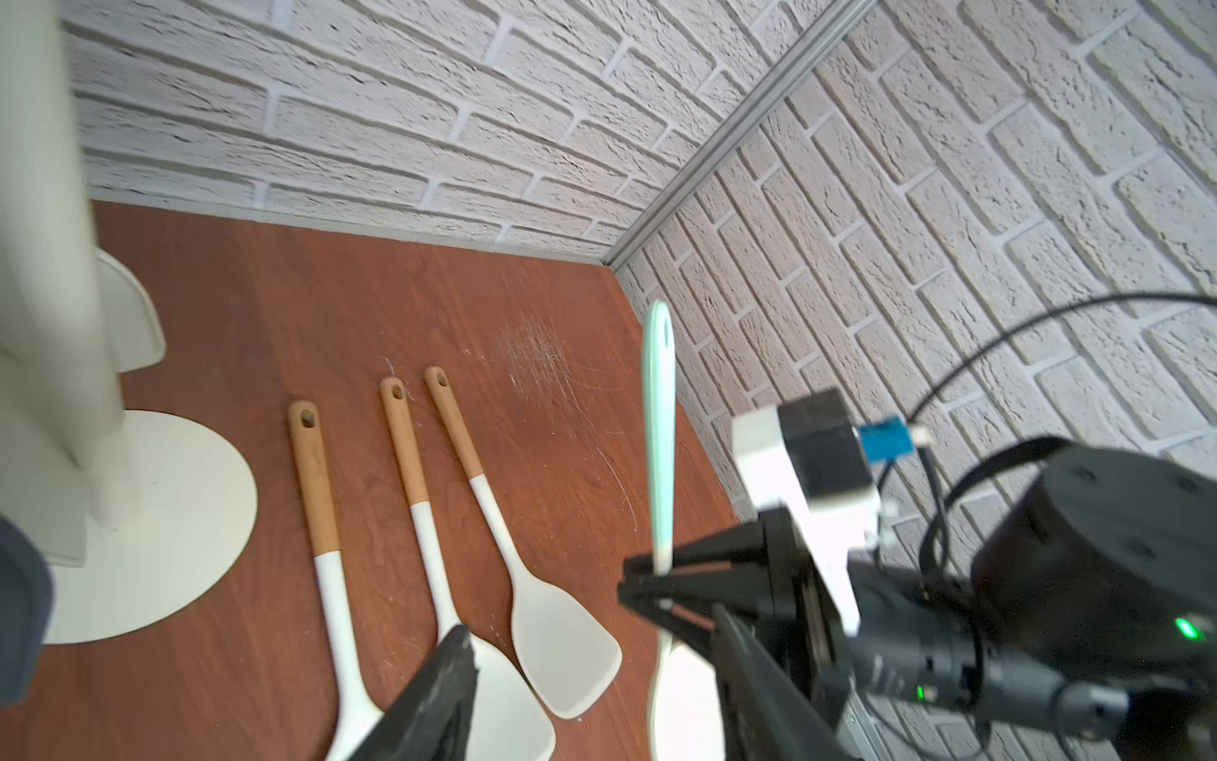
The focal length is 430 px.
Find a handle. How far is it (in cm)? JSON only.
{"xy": [302, 413], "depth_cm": 36.3}
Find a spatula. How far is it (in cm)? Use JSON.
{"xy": [568, 651], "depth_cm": 40.4}
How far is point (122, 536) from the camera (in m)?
0.274
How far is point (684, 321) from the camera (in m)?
0.796
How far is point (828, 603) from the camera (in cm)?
18.6
